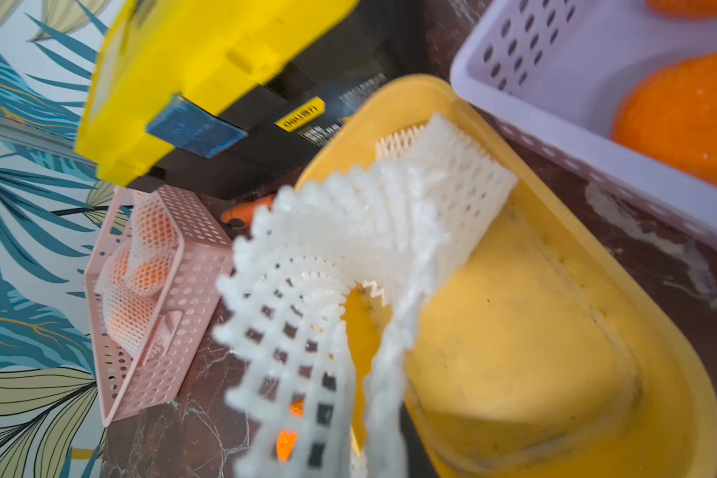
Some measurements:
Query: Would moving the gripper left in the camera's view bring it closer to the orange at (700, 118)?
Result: no
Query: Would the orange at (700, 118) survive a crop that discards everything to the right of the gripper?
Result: no
